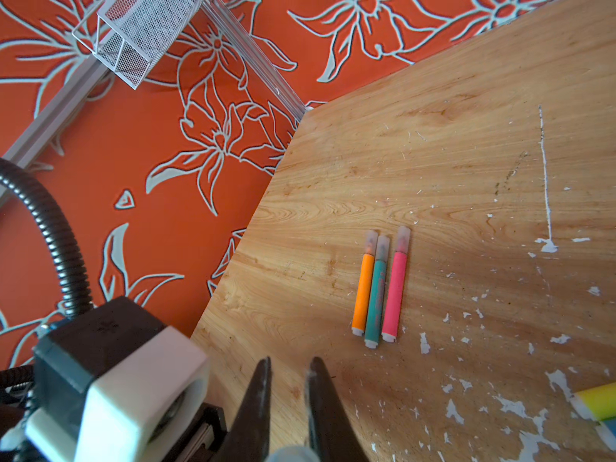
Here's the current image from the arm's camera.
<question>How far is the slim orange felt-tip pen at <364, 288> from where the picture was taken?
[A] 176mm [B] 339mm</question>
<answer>[B]</answer>
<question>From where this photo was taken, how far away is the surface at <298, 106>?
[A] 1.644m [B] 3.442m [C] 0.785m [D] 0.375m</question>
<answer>[C]</answer>
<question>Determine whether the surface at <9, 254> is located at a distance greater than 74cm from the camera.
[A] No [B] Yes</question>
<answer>[A]</answer>
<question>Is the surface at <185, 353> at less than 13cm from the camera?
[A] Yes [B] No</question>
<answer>[A]</answer>
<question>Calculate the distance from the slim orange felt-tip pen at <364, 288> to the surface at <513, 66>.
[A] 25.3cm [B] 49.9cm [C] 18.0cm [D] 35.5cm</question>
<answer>[D]</answer>
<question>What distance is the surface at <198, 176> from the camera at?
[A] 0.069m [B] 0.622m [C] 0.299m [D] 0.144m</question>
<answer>[B]</answer>
